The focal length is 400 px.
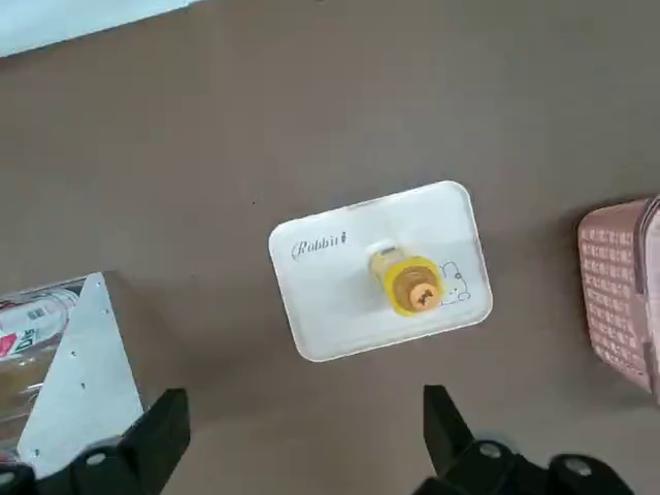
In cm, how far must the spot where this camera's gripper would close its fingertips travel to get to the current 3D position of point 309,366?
48.5

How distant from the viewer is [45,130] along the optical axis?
604mm

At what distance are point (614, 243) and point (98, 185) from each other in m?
0.723

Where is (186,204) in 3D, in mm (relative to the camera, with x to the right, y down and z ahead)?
(-221, -68, 607)

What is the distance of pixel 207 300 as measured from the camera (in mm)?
619

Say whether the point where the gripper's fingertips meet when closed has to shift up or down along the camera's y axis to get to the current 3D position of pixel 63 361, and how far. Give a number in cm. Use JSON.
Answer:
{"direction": "down", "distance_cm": 8.7}

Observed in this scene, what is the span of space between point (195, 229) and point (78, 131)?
23.1 centimetres

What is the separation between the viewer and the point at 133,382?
630 mm

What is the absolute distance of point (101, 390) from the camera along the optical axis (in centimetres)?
55.5

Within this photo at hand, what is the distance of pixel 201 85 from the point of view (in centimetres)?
59.1

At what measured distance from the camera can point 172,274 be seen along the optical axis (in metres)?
0.617

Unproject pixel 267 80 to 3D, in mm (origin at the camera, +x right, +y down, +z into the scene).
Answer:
(-94, -249, 588)

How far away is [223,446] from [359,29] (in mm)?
675

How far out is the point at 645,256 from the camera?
434 millimetres

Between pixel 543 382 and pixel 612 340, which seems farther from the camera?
pixel 543 382

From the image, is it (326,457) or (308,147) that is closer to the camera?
(308,147)

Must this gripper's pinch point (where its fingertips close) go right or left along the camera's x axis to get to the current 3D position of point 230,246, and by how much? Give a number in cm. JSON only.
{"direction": "left", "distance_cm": 14.6}

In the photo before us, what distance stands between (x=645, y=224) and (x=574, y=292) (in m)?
0.195

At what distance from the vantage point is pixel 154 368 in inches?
24.83

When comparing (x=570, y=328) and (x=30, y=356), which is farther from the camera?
(x=570, y=328)

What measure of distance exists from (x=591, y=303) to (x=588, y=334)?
2.45 inches

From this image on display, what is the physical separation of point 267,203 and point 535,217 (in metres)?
0.402

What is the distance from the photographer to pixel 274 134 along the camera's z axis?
59.5cm

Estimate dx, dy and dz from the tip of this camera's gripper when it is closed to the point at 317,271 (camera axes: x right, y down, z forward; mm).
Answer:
(-13, -21, 453)

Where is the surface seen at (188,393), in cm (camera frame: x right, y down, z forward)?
(-22.8, 22.9, 63.2)
